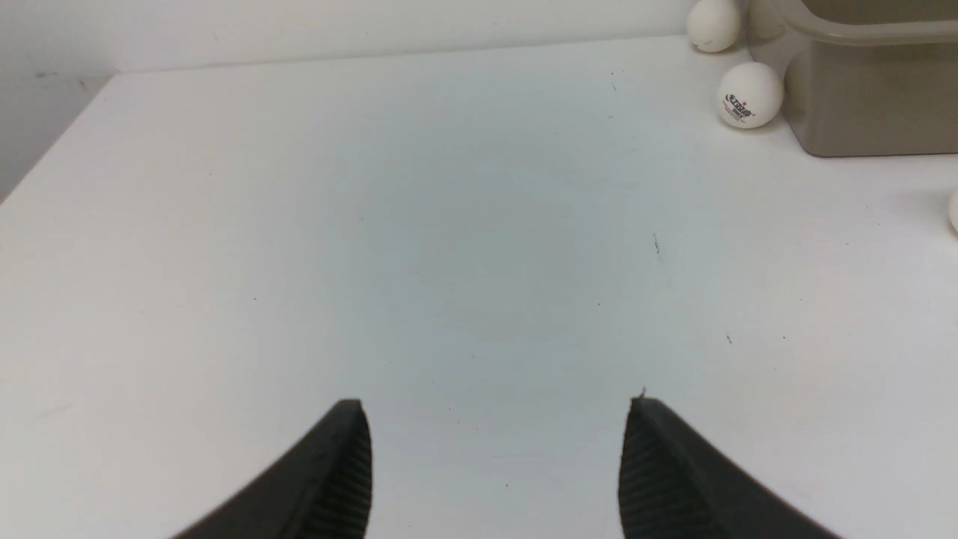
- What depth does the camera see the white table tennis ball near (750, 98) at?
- Approximately 41.2 centimeters.
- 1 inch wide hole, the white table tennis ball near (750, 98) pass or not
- Nope.
